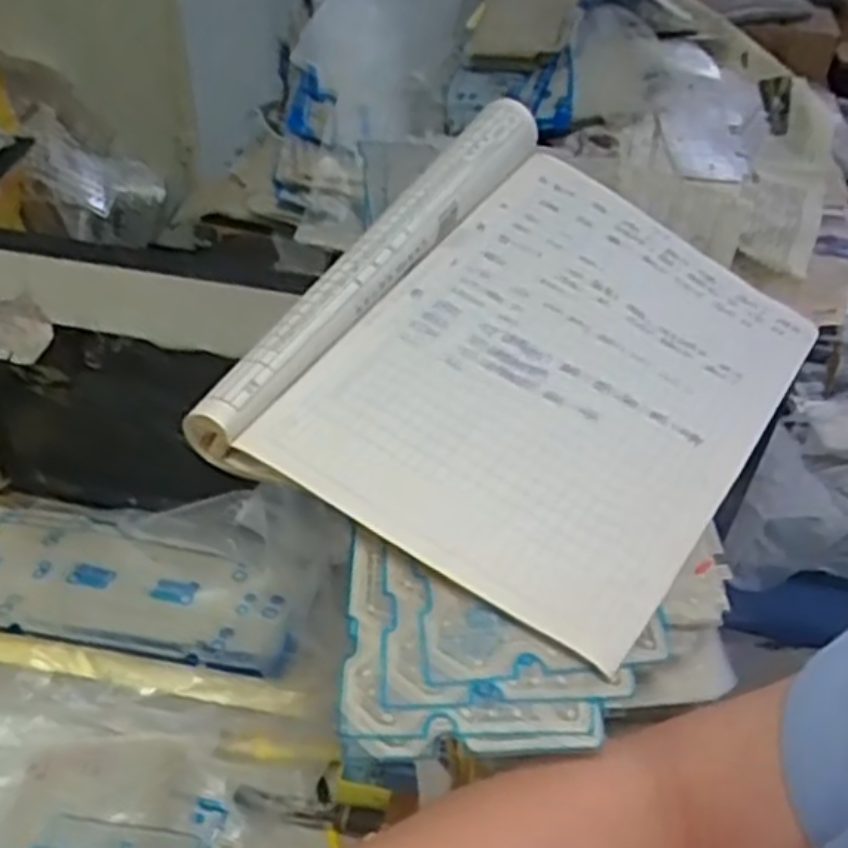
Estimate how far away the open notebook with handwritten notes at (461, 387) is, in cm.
46.6
